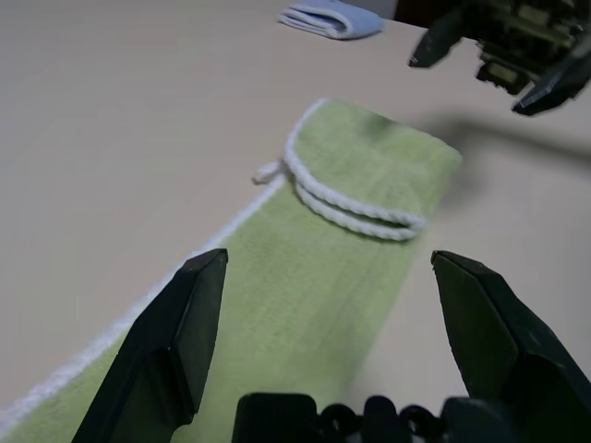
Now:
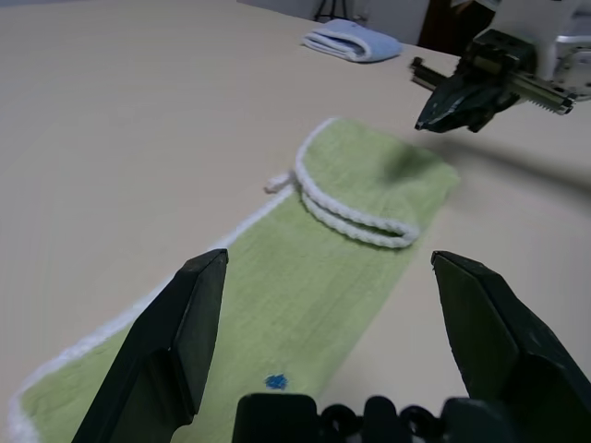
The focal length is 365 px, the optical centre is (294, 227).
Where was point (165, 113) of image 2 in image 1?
[137, 99]
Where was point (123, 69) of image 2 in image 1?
[86, 52]
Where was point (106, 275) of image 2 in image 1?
[80, 289]
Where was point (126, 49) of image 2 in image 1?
[88, 29]
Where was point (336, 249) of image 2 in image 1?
[338, 245]
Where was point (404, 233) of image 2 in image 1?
[410, 224]
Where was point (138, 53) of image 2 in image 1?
[103, 34]
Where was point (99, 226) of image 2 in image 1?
[69, 232]
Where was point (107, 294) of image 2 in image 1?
[83, 312]
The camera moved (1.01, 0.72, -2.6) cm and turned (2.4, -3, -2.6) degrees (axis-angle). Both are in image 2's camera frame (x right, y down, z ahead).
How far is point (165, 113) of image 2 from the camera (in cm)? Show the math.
In image 1: (137, 99)
Lens distortion: small
With the camera's turn undone = (137, 99) rotated by (-2.4, 3, 2.6) degrees = (167, 112)
Shift in x = 167 - 165 = 2 px, too small to triangulate
Depth ≈ 41.4 cm
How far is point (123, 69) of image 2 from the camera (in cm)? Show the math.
In image 1: (86, 52)
Lens distortion: small
With the camera's turn undone = (86, 52) rotated by (-2.4, 3, 2.6) degrees = (122, 66)
Shift in y = 66 - 69 = -3 px, too small to triangulate
Depth ≈ 50.0 cm
